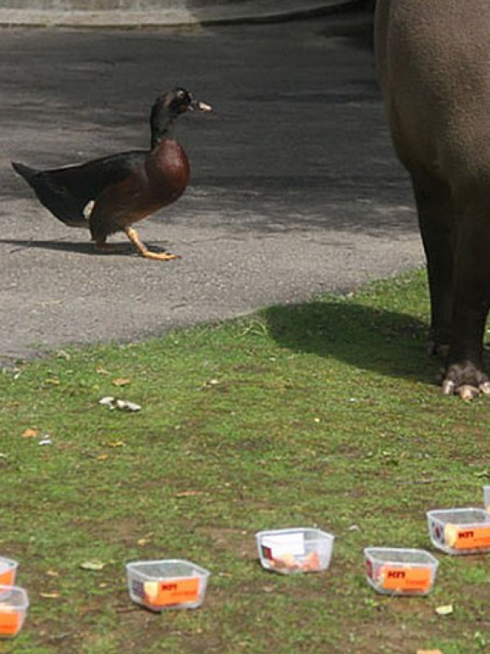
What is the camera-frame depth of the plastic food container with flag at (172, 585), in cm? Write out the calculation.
Edge pixels: (126, 584), (208, 580)
Real size across the line of sight: about 22.7 cm
Size in the image = sqrt((208 - 126)^2 + (584 - 580)^2) = 82 px
Focal length: about 1850 px
Distance = focal length * real size / size in the image = 1850 * 22.7 / 82 = 512.1 cm
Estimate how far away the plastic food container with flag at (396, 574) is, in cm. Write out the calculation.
Edge pixels: (364, 565), (438, 568)
Real size across the line of sight: about 20.8 cm
Size in the image = sqrt((438 - 364)^2 + (568 - 565)^2) = 74 px
Distance = focal length * real size / size in the image = 1850 * 20.8 / 74 = 520.0 cm
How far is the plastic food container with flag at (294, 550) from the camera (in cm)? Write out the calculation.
Edge pixels: (257, 553), (333, 548)
Real size across the line of sight: about 22.4 cm
Size in the image = sqrt((333 - 257)^2 + (553 - 548)^2) = 76 px
Distance = focal length * real size / size in the image = 1850 * 22.4 / 76 = 545.3 cm
